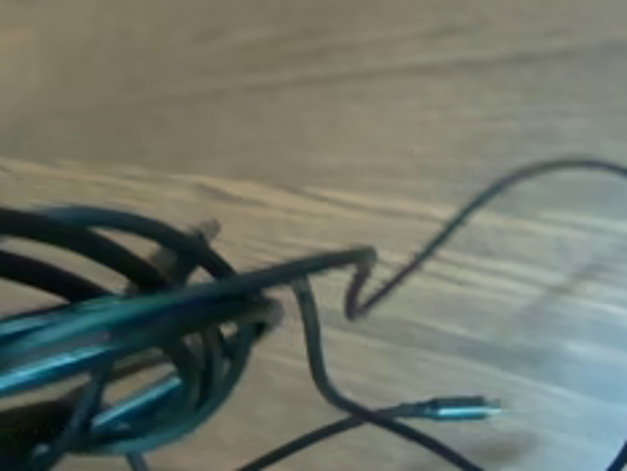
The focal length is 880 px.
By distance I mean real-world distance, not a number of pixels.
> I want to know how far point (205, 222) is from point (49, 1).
Best guess: 0.306 m.
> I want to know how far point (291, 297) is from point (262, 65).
Best guess: 0.176 m.
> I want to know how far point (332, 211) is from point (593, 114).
Best guess: 0.157 m.
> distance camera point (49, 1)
Somewhere near 0.739 m.
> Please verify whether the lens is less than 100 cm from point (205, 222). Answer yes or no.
yes
